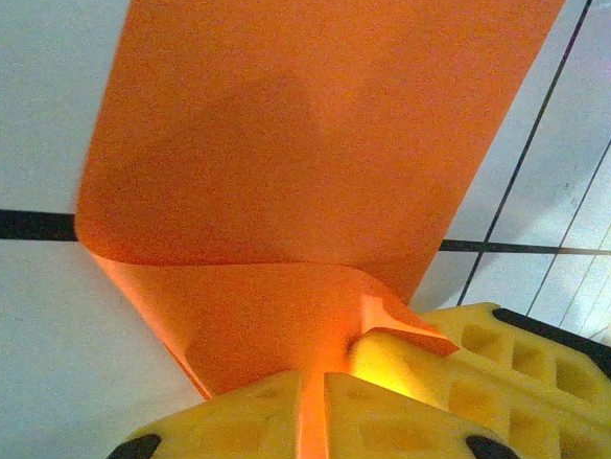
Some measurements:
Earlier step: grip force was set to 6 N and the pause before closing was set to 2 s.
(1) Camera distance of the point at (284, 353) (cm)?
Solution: 9.0 cm
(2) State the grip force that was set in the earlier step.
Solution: The grip force was set to 6 N.
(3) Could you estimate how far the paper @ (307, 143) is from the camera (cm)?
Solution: 7.7 cm
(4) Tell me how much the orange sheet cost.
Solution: Can't tell from the photo.
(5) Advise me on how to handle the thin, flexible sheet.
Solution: Grip it gently to avoid creasing it.
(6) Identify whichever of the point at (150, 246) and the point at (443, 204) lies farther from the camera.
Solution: The point at (443, 204)
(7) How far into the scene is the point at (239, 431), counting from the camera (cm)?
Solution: 7.1 cm
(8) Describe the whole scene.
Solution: An orange sheet lies on a pale tiled surface with dark lines between the tiles, and its near end is folded over. Yellow gripper fingers with hollow pockets and black parts reach in from the bottom, close to the fold. Soft shadows fall across the sheet and the tiles.
